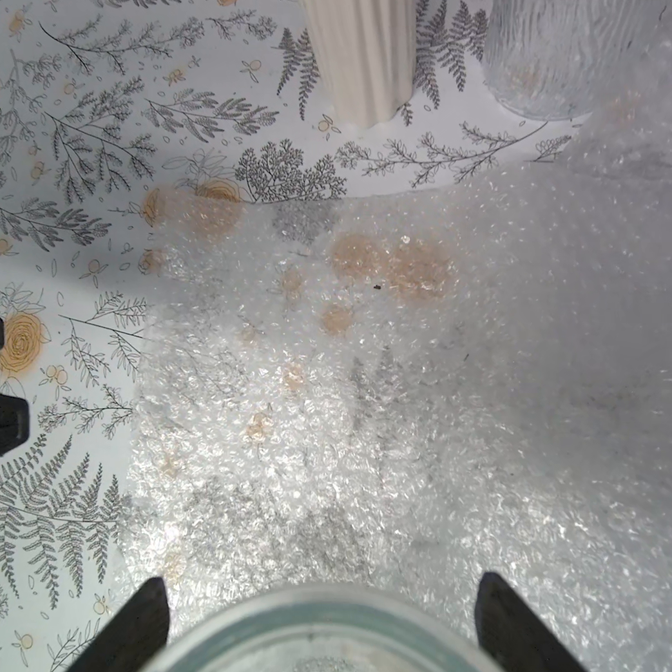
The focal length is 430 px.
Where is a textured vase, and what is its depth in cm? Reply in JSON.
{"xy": [357, 0], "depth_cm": 21.2}
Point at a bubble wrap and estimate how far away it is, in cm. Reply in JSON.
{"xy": [602, 392], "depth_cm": 22.6}
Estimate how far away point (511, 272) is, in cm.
24.7
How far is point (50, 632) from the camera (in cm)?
27.5
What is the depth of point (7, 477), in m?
0.30
